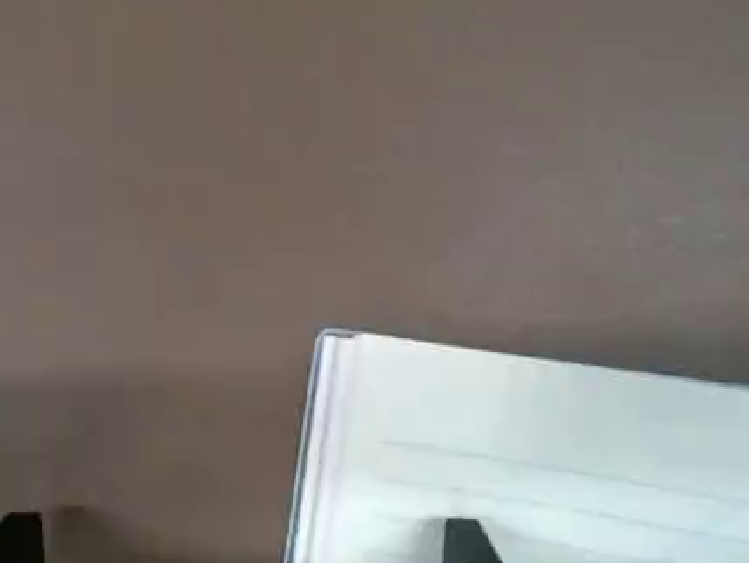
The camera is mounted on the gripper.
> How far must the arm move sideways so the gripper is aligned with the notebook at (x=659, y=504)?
Right 0.087 meters.
